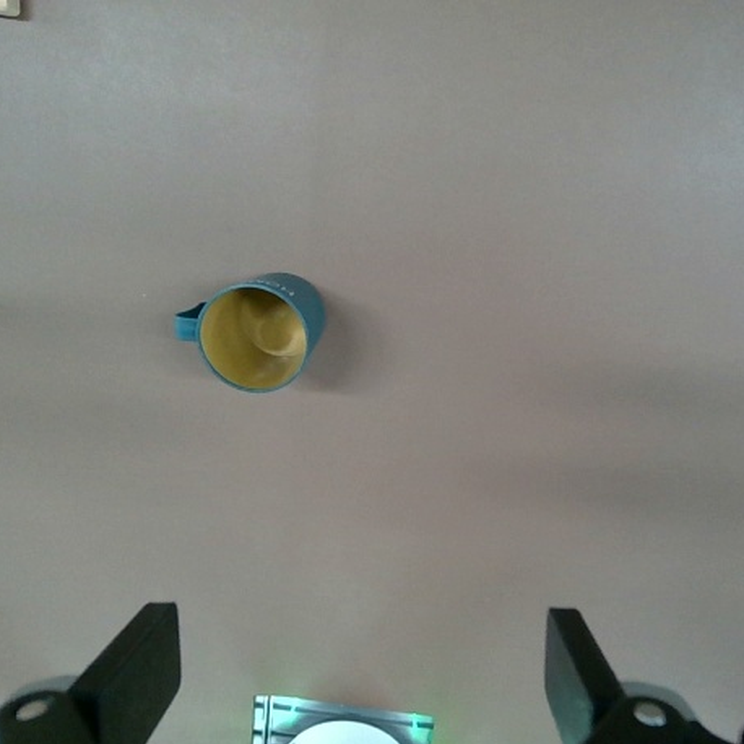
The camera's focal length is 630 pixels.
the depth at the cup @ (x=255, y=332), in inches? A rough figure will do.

Approximately 22 inches

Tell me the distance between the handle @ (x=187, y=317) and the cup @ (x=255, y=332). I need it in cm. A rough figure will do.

Approximately 8 centimetres

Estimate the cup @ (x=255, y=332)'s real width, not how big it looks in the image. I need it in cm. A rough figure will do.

Approximately 11 centimetres

